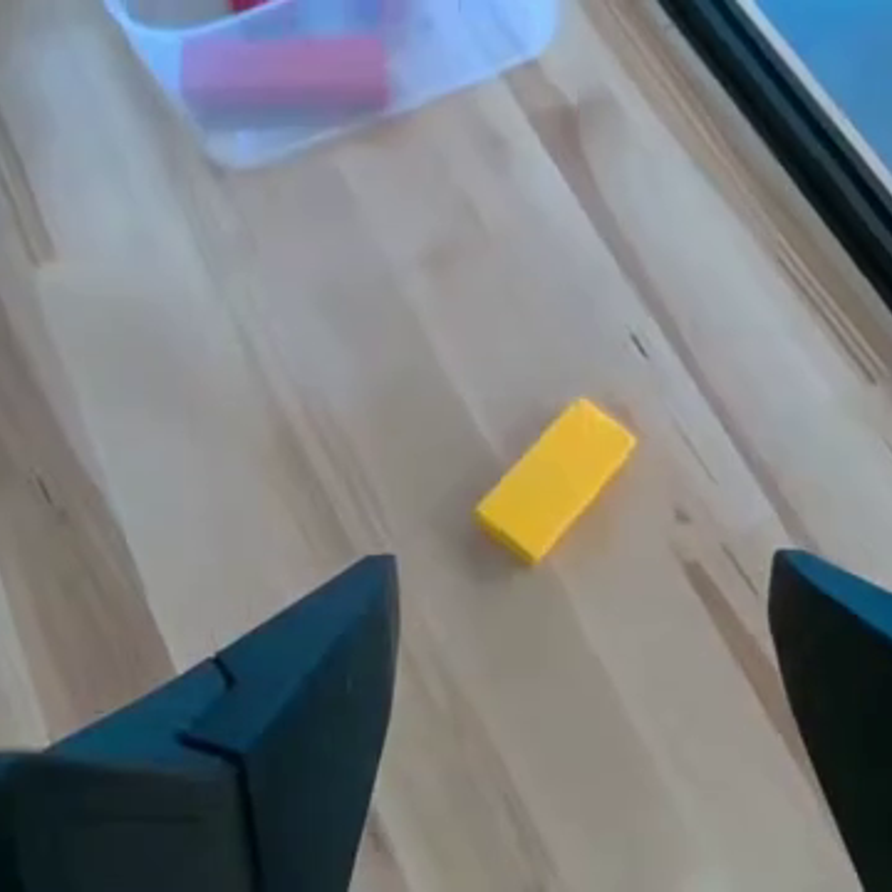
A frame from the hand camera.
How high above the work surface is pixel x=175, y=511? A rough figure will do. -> 0 cm
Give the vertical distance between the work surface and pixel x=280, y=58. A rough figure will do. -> 2 cm
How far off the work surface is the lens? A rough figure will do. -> 30 cm
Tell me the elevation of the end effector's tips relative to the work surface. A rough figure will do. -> 19 cm
